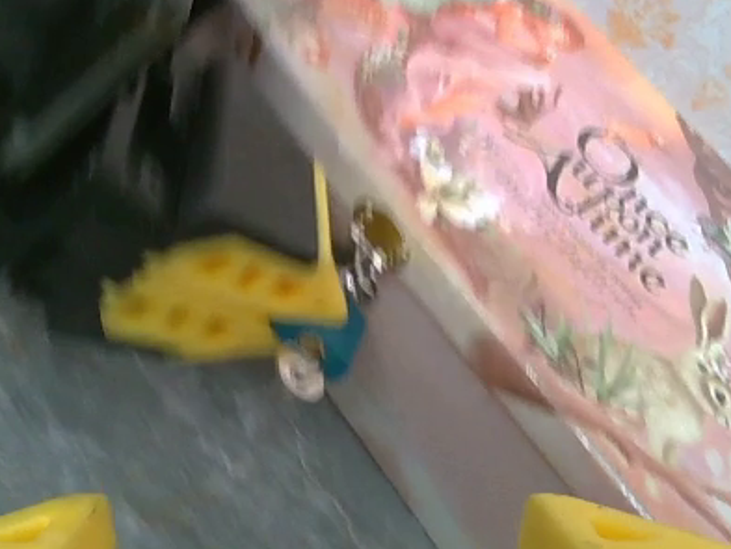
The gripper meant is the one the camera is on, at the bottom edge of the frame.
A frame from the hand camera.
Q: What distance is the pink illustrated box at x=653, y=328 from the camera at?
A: Around 222 millimeters
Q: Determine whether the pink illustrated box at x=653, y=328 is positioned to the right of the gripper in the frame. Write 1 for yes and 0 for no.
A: 1
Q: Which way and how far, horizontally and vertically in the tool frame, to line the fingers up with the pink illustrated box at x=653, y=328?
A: Right by 103 millimeters / down by 44 millimeters
